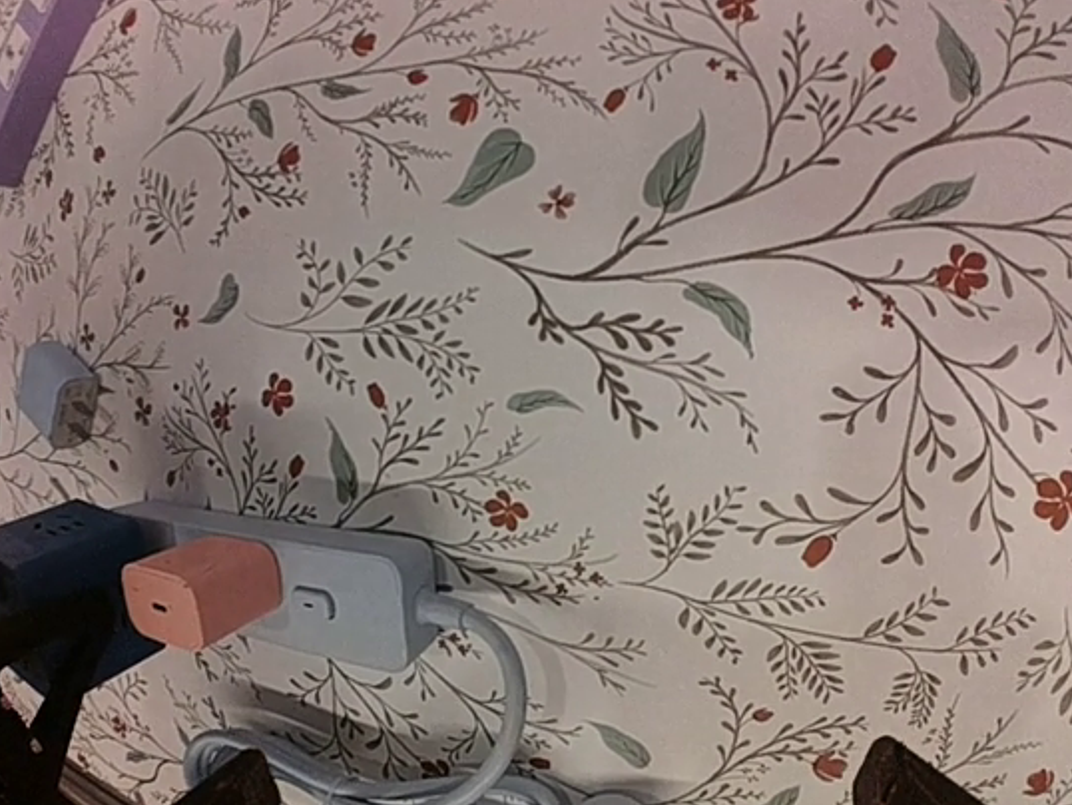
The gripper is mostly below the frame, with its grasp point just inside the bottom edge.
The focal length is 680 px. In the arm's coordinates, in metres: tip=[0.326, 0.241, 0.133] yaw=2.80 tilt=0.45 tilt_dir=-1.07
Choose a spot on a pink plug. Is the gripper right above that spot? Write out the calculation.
Pink plug: pixel (208, 586)
Spot straight below the gripper: (697, 557)
Error right in the image ≈ -0.143 m
Error up in the image ≈ -0.006 m
Image right, in the arm's axes = (cos(yaw), sin(yaw)) = (cos(2.80), sin(2.80)) = (-0.942, 0.335)
Image up, in the arm's axes = (-sin(yaw), cos(yaw)) = (-0.335, -0.942)
Move = error right × image right + error up × image up = -0.143 × (-0.942, 0.335) + (-0.006) × (-0.335, -0.942) = (0.137, -0.042) m
New position = tip + move = (0.326, 0.241) + (0.137, -0.042) = (0.463, 0.199) m
Distance to move = √(0.137² + (-0.042)²) = 0.143 m
Lined up (within 0.02 m)? 0.143 ≥ 0.02, so no
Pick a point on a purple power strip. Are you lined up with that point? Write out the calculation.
Purple power strip: pixel (52, 22)
Spot straight below the gripper: (697, 557)
Error right in the image ≈ -0.321 m
Error up in the image ≈ 0.262 m
Image right, in the arm's axes = (cos(yaw), sin(yaw)) = (cos(2.80), sin(2.80)) = (-0.942, 0.335)
Image up, in the arm's axes = (-sin(yaw), cos(yaw)) = (-0.335, -0.942)
Move = error right × image right + error up × image up = -0.321 × (-0.942, 0.335) + 0.262 × (-0.335, -0.942) = (0.215, -0.354) m
New position = tip + move = (0.326, 0.241) + (0.215, -0.354) = (0.541, -0.113) m
Distance to move = √(0.215² + (-0.354)²) = 0.414 m
Lined up (within 0.02 m)? 0.414 ≥ 0.02, so no
